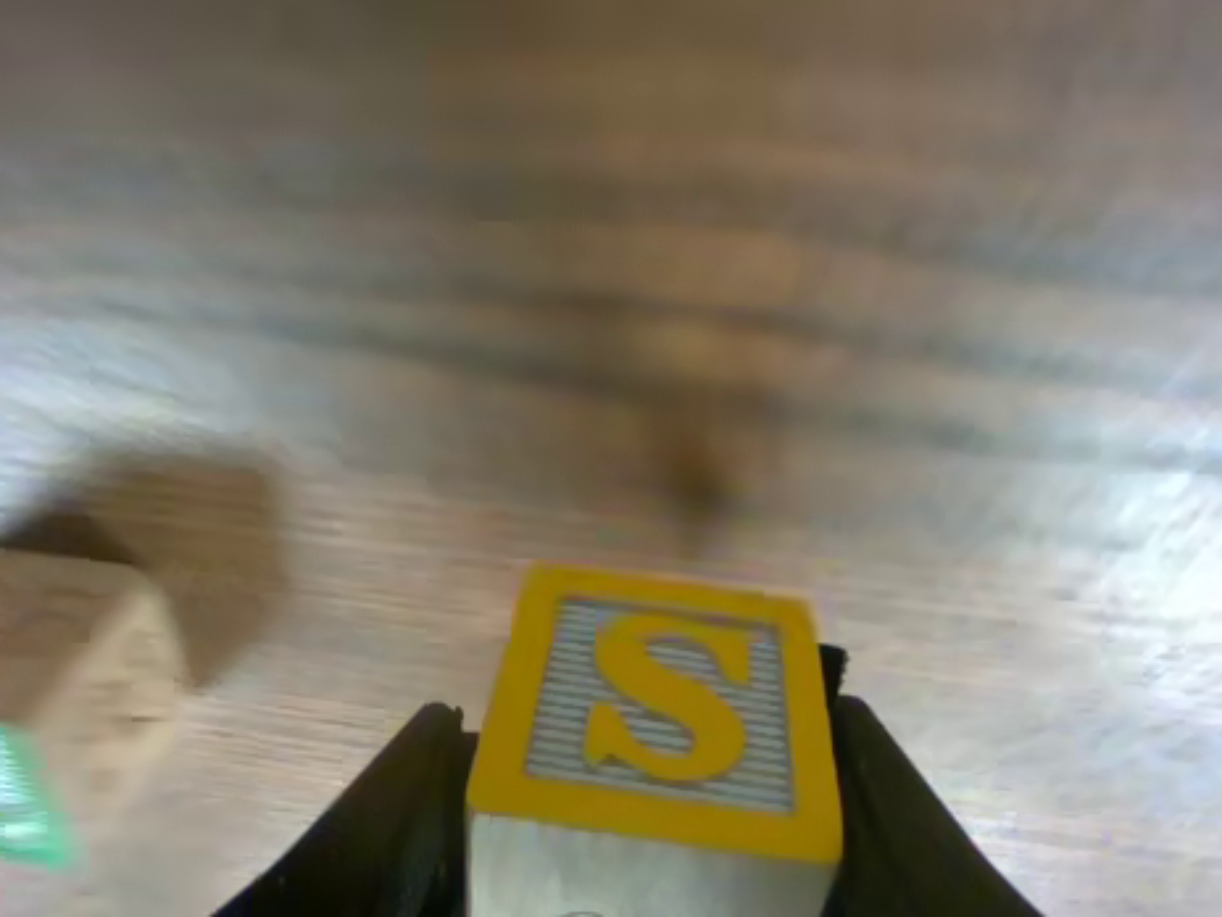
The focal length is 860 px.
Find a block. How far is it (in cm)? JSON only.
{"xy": [651, 786], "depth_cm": 7.1}
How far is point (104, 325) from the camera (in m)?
0.107
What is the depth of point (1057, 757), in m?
0.122
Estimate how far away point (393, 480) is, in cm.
11.3
